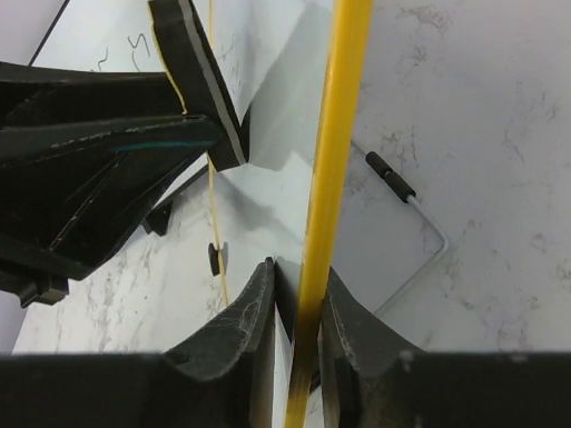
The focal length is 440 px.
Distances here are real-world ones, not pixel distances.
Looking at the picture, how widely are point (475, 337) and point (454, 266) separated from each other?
0.139ft

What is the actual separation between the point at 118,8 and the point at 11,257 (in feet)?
1.445

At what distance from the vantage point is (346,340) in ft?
0.271

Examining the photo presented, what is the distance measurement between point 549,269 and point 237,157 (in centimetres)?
16.1

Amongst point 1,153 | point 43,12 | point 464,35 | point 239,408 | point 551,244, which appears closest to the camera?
point 239,408

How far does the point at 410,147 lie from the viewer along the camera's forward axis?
310mm

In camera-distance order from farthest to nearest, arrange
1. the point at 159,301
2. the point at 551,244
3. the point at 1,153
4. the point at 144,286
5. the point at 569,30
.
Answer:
the point at 144,286
the point at 159,301
the point at 569,30
the point at 551,244
the point at 1,153

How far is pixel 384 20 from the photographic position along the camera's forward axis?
1.307 feet

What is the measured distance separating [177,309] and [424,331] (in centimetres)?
29.4

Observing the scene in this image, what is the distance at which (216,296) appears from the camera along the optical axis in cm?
41.6

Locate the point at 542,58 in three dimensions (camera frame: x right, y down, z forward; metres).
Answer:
(0.158, -0.096, 0.258)

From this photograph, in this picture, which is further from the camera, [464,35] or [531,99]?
[464,35]

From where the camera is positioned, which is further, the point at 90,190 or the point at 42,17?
the point at 42,17

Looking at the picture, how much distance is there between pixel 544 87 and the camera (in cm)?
24.9

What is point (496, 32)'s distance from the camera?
0.963 feet

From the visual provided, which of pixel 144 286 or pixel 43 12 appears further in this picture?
pixel 43 12

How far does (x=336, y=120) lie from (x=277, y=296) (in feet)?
0.222

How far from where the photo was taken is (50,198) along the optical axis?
0.167m

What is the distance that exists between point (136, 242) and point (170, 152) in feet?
1.580

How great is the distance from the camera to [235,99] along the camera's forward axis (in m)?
0.232

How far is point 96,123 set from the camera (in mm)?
161

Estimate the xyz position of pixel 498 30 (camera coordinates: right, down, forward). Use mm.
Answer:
(148, -128, 294)

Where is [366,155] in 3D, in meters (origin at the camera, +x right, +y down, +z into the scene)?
(0.064, -0.046, 0.339)
